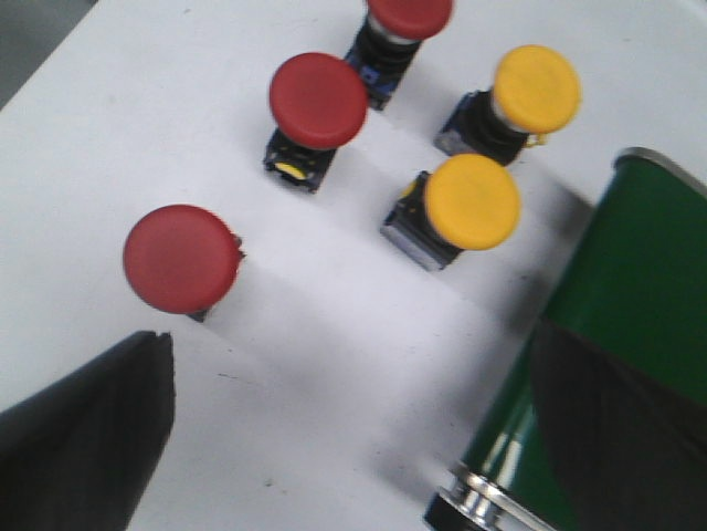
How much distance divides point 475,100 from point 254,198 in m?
0.12

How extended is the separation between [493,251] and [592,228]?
0.06m

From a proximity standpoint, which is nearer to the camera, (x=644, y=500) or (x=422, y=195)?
(x=644, y=500)

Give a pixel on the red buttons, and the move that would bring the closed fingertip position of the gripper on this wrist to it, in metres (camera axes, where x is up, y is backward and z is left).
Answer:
[318,100], offset (0.087, -0.090, 0.013)

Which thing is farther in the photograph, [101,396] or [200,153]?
[200,153]

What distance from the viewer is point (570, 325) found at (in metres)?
0.22

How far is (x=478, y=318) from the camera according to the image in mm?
283

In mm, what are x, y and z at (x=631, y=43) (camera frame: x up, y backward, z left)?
(118, -325, -164)

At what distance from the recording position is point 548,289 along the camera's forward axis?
292 mm

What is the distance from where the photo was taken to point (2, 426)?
74 millimetres

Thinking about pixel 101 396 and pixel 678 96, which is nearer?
pixel 101 396

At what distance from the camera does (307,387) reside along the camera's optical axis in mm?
262

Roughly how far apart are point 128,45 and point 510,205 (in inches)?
7.81

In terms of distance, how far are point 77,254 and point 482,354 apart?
0.659ft

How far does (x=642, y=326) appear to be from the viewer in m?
0.22

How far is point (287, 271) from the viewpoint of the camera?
0.27 metres

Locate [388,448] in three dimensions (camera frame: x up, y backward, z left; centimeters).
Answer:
(-9.9, -26.5, -1.6)

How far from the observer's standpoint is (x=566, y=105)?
22.6 centimetres
